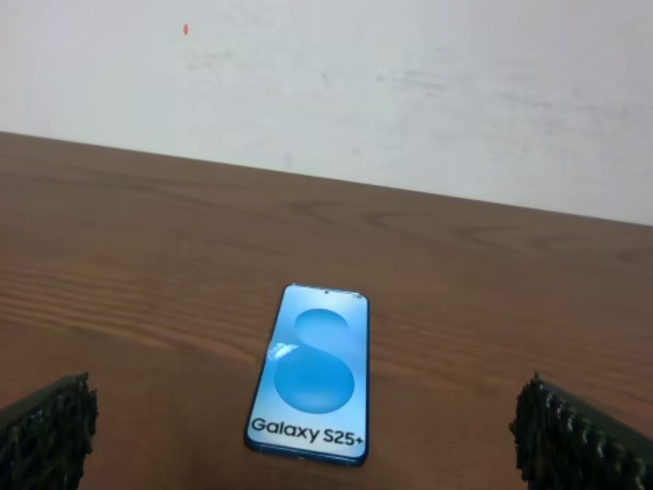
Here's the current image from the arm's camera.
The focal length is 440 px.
Input: Say the depth of point 508,300.
A: 0.917 m
B: 1.960 m
C: 0.429 m
D: 4.190 m
Output: C
Input: Tell me the distance from the viewpoint to point 599,195.
A: 0.619 m
B: 1.087 m
Output: A
Input: Report the depth difference of point 57,89 with respect to point 366,385.
A: 0.152 m
B: 0.268 m
Output: B
Input: Compare the depth of point 514,324 and point 314,448; which is closer to the camera?
A: point 514,324
B: point 314,448
Output: B
Input: What depth does the camera see point 132,334 at?
A: 0.159 m
B: 0.078 m
C: 0.651 m
D: 0.322 m
Output: D
